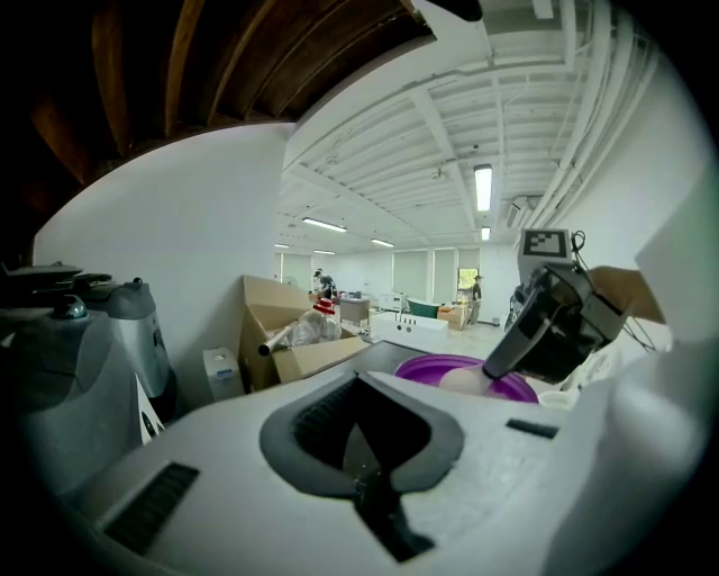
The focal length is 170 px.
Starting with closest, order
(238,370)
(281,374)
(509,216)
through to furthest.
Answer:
(281,374) < (238,370) < (509,216)

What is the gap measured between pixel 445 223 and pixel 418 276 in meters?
1.656

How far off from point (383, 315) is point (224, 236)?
3115 millimetres

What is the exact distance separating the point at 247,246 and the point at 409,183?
2369mm

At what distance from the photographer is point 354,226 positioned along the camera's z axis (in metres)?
4.205

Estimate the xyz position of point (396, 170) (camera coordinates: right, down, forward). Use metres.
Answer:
(0.523, -1.578, 1.977)

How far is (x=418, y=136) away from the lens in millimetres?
1338

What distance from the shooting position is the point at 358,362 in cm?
51.8

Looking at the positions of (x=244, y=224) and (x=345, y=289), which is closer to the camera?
(x=244, y=224)

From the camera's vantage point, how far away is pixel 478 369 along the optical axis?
144mm

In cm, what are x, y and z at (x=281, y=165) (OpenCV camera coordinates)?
(-64.1, -103.6, 118.4)

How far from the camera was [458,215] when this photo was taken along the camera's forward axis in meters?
3.072

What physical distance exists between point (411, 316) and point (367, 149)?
116.55 inches

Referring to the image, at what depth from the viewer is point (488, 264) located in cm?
398.0

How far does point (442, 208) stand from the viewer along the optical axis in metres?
2.943

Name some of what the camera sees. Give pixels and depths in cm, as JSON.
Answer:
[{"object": "purple round bowl", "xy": [439, 370], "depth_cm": 22.5}]

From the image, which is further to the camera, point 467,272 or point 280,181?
point 467,272

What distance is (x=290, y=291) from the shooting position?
131.3 cm
